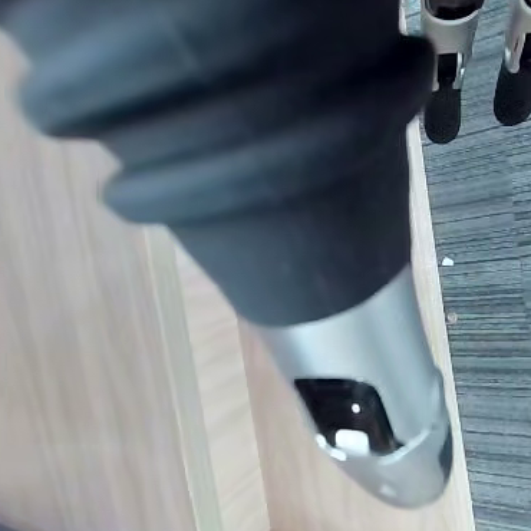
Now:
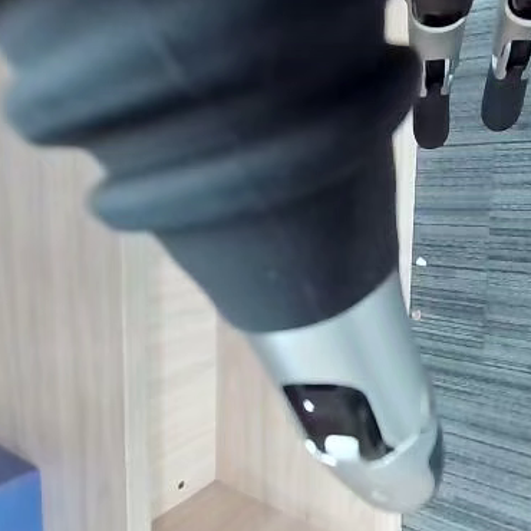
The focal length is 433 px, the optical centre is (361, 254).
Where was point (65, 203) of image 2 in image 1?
[83, 258]
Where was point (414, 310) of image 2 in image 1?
[448, 313]
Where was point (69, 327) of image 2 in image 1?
[110, 398]
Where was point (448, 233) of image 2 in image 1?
[471, 226]
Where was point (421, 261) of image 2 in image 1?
[447, 261]
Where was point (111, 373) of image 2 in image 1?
[168, 442]
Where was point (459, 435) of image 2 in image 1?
[523, 435]
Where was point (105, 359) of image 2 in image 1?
[158, 427]
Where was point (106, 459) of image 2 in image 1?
out of view
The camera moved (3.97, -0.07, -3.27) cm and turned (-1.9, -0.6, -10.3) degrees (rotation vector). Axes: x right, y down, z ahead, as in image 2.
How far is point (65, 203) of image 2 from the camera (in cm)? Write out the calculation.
In image 1: (83, 258)
Lens distortion: small
With the camera's turn undone = (83, 258) rotated by (1.9, 0.6, 10.3) degrees = (94, 195)
Parallax in x = 94 - 65 = 29 px
Pixels from centre = 94 - 361 = -267 px
Depth = (focal length * move right - pixels from centre * move ahead) / parallax = (433 * 3.97 - (-267) * (-3.27)) / 29 = (1719.01 - 873.09) / 29 = 845.92 / 29 = 29.2 cm
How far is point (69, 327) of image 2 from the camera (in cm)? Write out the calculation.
In image 1: (110, 398)
Lens distortion: small
With the camera's turn undone = (110, 398) rotated by (1.9, 0.6, 10.3) degrees = (98, 336)
Parallax in x = 98 - 69 = 29 px
Pixels from centre = 98 - 361 = -263 px
Depth = (focal length * move right - pixels from centre * move ahead) / parallax = (433 * 3.97 - (-263) * (-3.27)) / 29 = (1719.01 - 860.01) / 29 = 859 / 29 = 29.6 cm
